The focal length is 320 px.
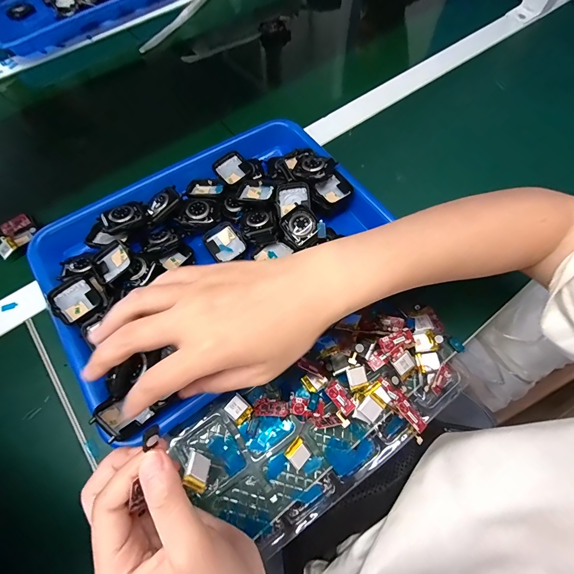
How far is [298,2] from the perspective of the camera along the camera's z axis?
0.765 metres

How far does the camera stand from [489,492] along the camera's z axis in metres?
0.246

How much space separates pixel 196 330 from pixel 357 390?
0.169 m

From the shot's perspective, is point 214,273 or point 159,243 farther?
point 159,243

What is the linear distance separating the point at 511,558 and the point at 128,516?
0.239 m

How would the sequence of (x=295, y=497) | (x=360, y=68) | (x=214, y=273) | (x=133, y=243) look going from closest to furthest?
(x=214, y=273), (x=295, y=497), (x=133, y=243), (x=360, y=68)

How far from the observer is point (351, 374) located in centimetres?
28.7

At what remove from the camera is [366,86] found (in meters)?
1.015

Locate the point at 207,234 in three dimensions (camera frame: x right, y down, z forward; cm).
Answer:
(-8.4, -5.5, 34.1)

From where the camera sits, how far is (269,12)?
74.0 centimetres

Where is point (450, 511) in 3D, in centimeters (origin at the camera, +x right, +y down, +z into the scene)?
(13.5, 18.6, 26.6)

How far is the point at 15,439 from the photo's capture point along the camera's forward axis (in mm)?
322

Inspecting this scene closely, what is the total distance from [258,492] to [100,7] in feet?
2.493

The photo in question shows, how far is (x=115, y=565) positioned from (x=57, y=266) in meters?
0.269

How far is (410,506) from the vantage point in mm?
301

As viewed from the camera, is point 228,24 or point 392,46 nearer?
point 228,24

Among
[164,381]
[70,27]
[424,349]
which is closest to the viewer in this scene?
[164,381]

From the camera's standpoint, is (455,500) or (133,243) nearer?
(455,500)

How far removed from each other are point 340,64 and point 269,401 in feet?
3.298

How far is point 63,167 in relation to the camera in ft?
3.147

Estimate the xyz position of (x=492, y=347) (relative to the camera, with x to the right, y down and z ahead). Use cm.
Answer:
(52.4, 15.4, 81.7)

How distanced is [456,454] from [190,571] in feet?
0.780

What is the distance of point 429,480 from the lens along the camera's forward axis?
0.983 ft
